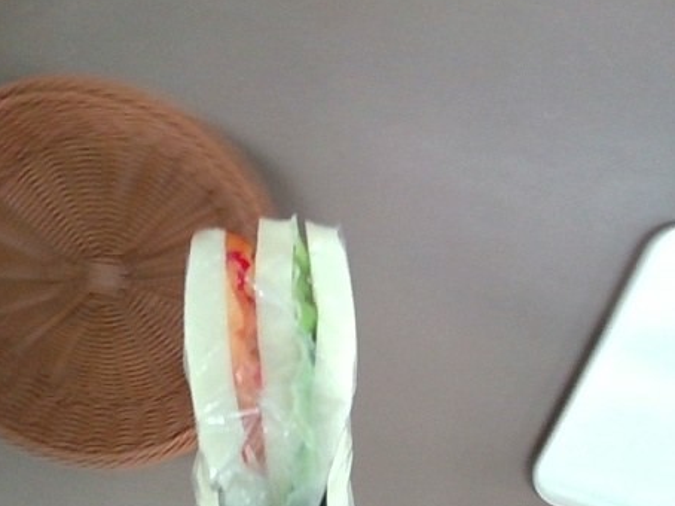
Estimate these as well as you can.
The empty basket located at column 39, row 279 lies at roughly 46.7 centimetres from the camera.
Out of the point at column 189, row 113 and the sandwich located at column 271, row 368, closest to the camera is the sandwich located at column 271, row 368.
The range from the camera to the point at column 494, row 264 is 46.1 centimetres.
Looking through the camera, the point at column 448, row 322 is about 47.2 centimetres away.
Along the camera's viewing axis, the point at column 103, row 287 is 46.6 centimetres out.
